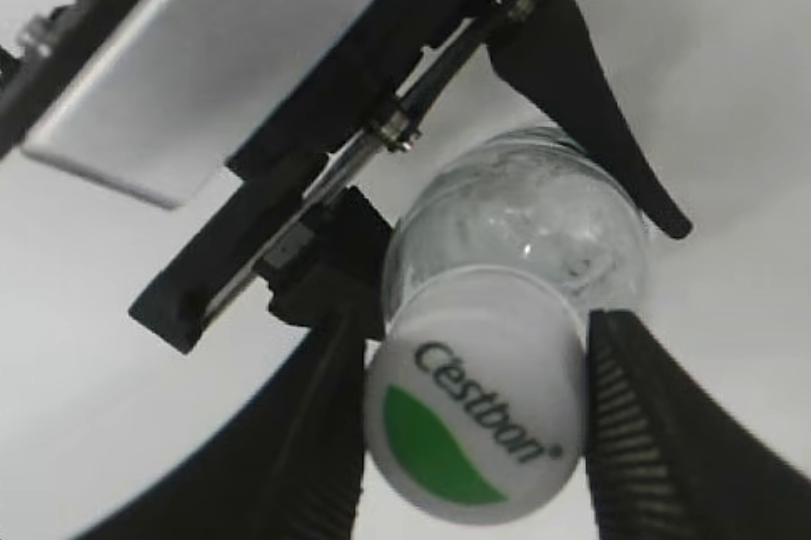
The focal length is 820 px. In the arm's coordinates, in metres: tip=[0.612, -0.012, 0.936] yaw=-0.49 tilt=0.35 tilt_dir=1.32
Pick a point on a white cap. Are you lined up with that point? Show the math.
White cap: at (474, 417)
Spot straight below the gripper: (478, 375)
Offset right in the image ~ -0.001 m
Offset up in the image ~ -0.004 m
Image right, in the arm's axes = (cos(yaw), sin(yaw)) = (cos(-0.49), sin(-0.49)) = (0.882, -0.471)
Image up, in the arm's axes = (-sin(yaw), cos(yaw)) = (0.471, 0.882)
Move = offset right * image right + offset up * image up = -0.001 * (0.882, -0.471) + (-0.004) * (0.471, 0.882) = (-0.003, -0.003) m
Target = tip + move = (0.612, -0.012) + (-0.003, -0.003) = (0.609, -0.015) m
Distance to move = sqrt((-0.003)**2 + (-0.003)**2) = 0.004 m
Lined up (within 0.02 m)? 0.004 < 0.02, so yes
